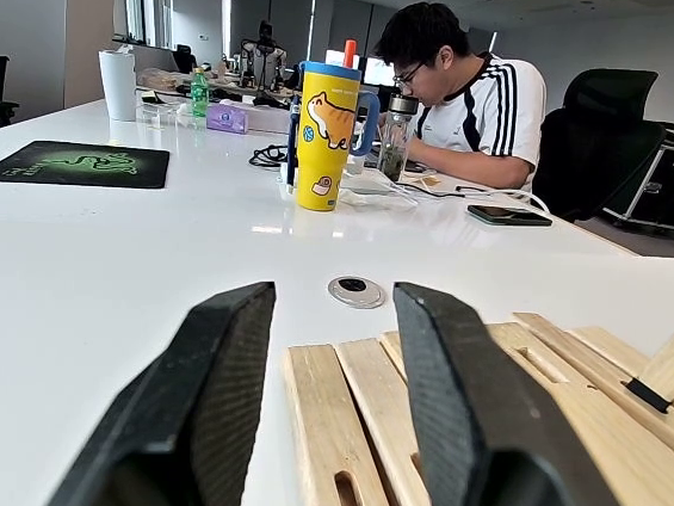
Along the camera's viewing axis, the spot at 18,313 is 257 mm out.
Of the spot at 449,303 and the spot at 595,402, the camera is farther from the spot at 595,402.
The spot at 323,190 appears at a camera distance of 565 mm.
The camera sees the spot at 134,319 at a depth of 272 mm.
In terms of distance to the camera, between the spot at 640,147 and the spot at 623,474 the larger belongs to the spot at 640,147.
The vector from the spot at 323,190 to the spot at 595,402 has a length of 428 mm.
